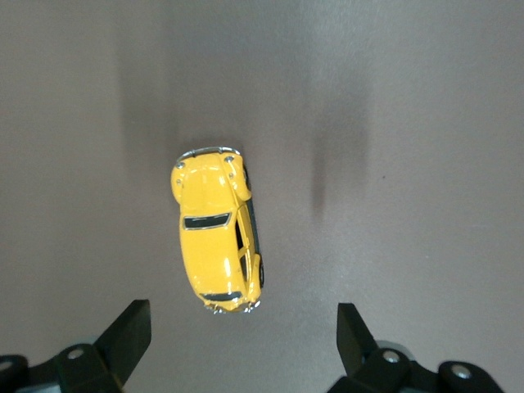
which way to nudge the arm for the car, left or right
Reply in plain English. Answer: With the gripper as reference, the car sits to the left.
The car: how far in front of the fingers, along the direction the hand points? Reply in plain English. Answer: Measured along the approach axis, the fingertips are short of the car by 0.025 meters.
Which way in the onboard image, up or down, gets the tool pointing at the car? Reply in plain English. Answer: In the wrist camera frame, the gripper points at the car by going up.
